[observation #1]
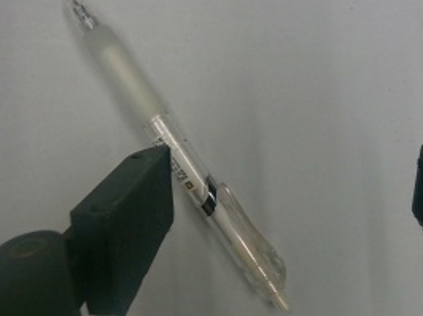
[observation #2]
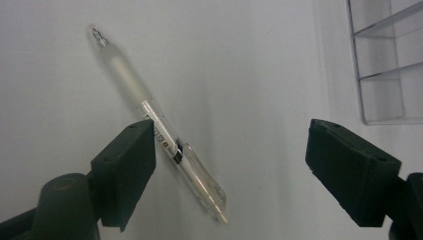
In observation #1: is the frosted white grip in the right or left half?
left
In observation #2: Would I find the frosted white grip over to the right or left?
left
